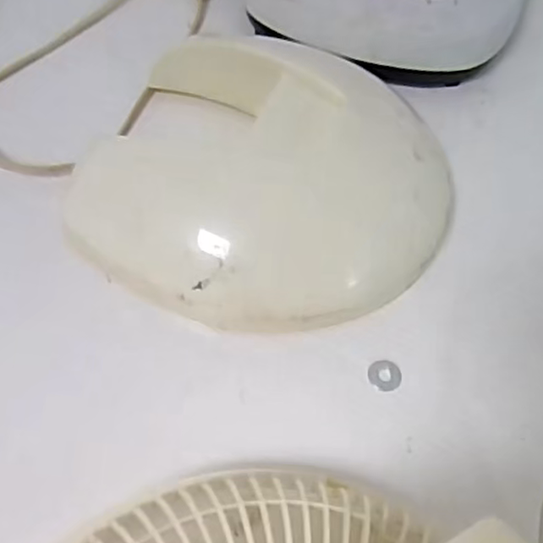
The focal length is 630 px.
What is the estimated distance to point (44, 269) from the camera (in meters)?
0.327

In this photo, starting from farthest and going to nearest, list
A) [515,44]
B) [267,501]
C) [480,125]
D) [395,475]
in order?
[515,44], [480,125], [395,475], [267,501]

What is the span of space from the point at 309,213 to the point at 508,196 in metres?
0.138

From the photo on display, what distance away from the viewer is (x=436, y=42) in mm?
393

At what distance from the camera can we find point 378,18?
39.1 cm

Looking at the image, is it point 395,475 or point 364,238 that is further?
point 364,238

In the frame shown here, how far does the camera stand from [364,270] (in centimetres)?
31.1

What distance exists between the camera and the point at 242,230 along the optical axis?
0.302 m

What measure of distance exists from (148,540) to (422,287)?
19.5 centimetres

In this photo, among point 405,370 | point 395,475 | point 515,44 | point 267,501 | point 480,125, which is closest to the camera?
point 267,501

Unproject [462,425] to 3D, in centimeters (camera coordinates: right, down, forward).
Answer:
(8.8, 7.1, 29.1)

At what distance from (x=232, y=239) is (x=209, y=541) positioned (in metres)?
0.141

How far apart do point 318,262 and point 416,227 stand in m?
0.056

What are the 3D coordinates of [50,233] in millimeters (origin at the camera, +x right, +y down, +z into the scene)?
(-116, -20, 333)

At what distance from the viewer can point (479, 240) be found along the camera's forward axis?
35.4cm

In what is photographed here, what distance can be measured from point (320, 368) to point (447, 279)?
88mm

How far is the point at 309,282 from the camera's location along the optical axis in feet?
0.995

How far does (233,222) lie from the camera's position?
30.3 centimetres

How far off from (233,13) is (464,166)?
0.205 m

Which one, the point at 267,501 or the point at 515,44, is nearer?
the point at 267,501

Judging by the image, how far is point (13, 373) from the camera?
11.86 inches

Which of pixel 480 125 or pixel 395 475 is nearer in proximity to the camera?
pixel 395 475

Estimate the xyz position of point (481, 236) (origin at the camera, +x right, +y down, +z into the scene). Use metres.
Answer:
(0.117, -0.019, 0.356)
